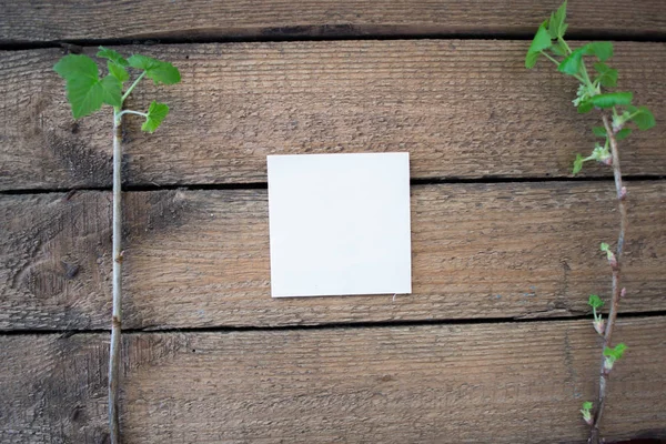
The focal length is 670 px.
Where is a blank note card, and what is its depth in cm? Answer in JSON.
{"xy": [340, 224], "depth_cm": 46.8}
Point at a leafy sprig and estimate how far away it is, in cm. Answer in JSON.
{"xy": [113, 83], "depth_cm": 41.4}
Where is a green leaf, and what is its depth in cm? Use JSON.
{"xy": [87, 84], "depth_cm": 40.8}
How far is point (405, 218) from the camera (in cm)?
46.8
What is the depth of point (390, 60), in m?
0.469
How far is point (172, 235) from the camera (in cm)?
46.5
